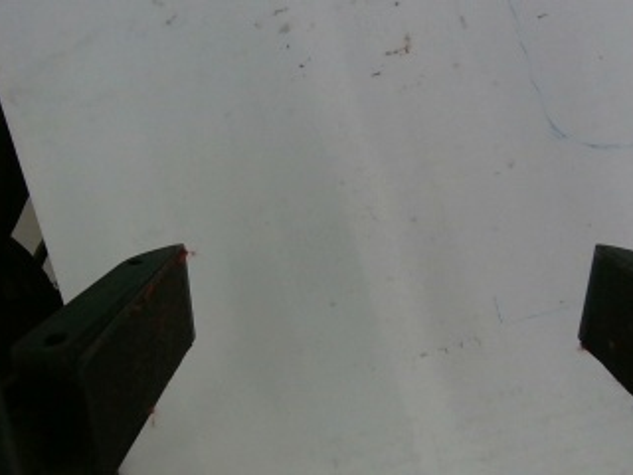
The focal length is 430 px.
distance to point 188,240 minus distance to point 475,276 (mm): 40
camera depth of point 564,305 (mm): 254
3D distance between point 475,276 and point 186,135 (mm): 214
